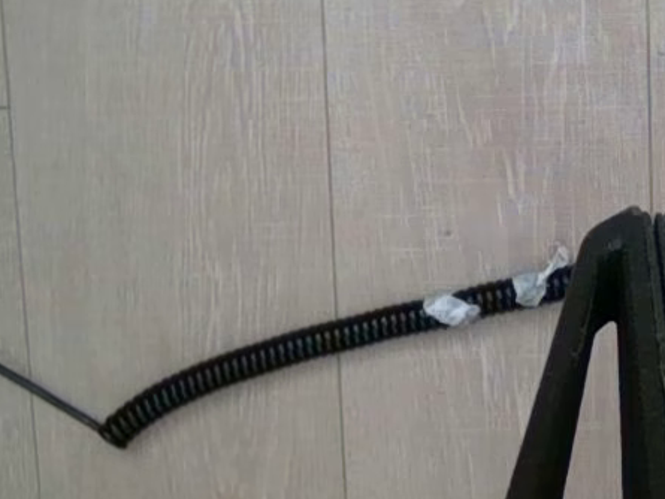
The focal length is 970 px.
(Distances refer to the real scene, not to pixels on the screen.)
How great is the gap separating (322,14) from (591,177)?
205 mm

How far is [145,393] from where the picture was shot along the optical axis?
0.700 meters

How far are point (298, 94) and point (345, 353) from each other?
0.174 m

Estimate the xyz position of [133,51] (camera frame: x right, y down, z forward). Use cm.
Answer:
(-12.4, -12.9, 69.3)

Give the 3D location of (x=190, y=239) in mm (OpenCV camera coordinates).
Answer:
(-90, -6, 693)

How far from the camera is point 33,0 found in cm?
70.6

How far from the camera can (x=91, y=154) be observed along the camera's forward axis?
2.311ft

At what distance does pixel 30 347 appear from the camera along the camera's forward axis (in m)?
0.725

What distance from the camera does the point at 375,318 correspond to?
0.652m

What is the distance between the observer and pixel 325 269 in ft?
2.206

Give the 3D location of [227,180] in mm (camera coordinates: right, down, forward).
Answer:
(-65, -46, 684)

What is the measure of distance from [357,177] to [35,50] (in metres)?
0.227

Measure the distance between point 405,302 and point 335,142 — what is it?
0.115 metres

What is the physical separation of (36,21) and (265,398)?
0.946 ft

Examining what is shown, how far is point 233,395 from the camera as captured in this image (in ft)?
2.274

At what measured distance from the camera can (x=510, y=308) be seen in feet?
2.064

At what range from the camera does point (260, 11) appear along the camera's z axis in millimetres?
671

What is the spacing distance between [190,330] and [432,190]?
190 millimetres
